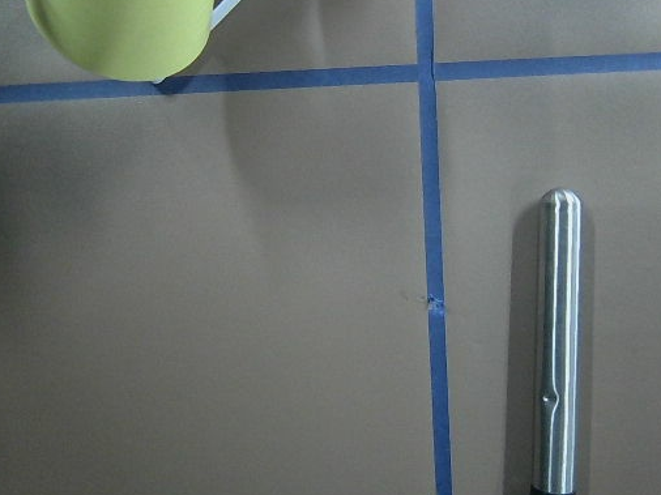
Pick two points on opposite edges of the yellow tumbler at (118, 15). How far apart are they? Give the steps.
True span ≈ 7.0 cm
Endpoints: (30, 15), (210, 15)
Span in the image = 210 - 30 = 180 px
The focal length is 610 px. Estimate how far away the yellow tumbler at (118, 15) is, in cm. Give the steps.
Depth = focal length × true span / span in the image = 610 × 7.0 / 180 = 23.7 cm
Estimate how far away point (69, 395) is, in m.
0.360
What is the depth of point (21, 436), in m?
0.362
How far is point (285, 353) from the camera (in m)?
0.360
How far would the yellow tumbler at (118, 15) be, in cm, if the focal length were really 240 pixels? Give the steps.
Depth = focal length × true span / span in the image = 240 × 7.0 / 180 = 9.3 cm
